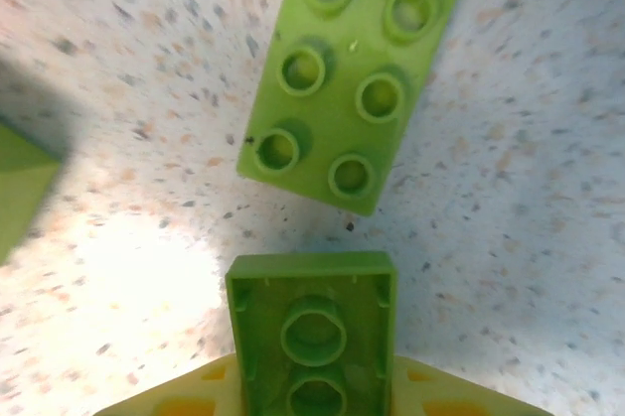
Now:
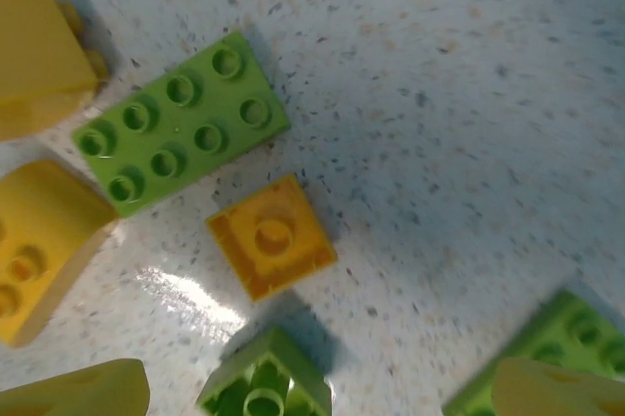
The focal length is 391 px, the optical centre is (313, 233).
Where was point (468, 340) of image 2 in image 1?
[226, 30]
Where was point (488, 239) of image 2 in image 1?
out of view
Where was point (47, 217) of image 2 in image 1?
out of view
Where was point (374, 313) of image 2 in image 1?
[68, 46]
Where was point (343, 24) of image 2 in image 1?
out of view
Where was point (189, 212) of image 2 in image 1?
out of view
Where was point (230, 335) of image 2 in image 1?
out of view
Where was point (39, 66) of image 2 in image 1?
out of view
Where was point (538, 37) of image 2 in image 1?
out of view
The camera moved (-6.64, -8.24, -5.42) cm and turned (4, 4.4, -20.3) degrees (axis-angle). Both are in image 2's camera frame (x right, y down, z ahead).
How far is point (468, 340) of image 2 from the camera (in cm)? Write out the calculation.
Same point in image 1: (226, 30)
Lens distortion: small
Corrected for the turn = (226, 30) rotated by (-4, -4.4, 20.3) degrees = (268, 39)
Disparity in y = 39 - 340 = -301 px
Pixels from centre = 39 - 233 = -194 px
Depth = (focal length * move down - pixels from centre * move ahead) / disparity = (391 * (-8.24) - (-194) * (-5.42)) / (-301) = (-3221.84 - 1051.48) / (-301) = -4273.32 / (-301) = 14.2 cm
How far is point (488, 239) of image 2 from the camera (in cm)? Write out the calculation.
Same point in image 1: out of view, so can't triangulate
Depth ~ 13.3 cm
